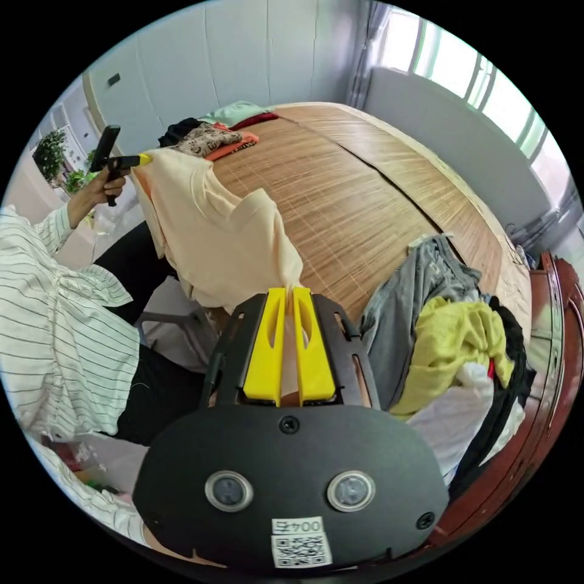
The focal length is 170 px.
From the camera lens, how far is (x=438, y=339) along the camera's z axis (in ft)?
0.694

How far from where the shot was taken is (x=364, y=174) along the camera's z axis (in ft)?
1.656

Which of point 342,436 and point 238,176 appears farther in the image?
point 238,176

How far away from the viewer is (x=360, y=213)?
0.449 meters

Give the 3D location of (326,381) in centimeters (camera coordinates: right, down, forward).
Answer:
(1.4, 3.4, 6.3)

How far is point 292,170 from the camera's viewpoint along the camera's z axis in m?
0.491

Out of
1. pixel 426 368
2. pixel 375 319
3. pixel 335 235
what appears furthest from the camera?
pixel 335 235

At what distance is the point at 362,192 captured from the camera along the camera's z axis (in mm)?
475

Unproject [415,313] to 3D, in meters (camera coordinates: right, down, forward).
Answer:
(0.234, 0.032, 0.274)

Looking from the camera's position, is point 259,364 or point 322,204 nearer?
point 259,364

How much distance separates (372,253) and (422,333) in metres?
0.250

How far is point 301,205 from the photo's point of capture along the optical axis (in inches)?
17.60

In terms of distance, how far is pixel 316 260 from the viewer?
0.401 m

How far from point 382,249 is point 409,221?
0.626 ft

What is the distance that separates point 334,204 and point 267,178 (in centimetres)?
23.8

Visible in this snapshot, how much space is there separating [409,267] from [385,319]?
0.508ft

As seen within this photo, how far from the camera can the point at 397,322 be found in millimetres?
286

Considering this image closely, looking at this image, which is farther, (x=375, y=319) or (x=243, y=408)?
(x=375, y=319)

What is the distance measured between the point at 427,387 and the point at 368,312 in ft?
0.559

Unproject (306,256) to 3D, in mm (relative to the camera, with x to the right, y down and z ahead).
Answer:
(31, -98, 402)

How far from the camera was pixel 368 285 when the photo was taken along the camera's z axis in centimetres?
38.9

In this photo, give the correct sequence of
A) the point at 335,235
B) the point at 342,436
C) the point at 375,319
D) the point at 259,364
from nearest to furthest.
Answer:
the point at 342,436 → the point at 259,364 → the point at 375,319 → the point at 335,235

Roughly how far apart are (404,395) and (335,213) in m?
0.464
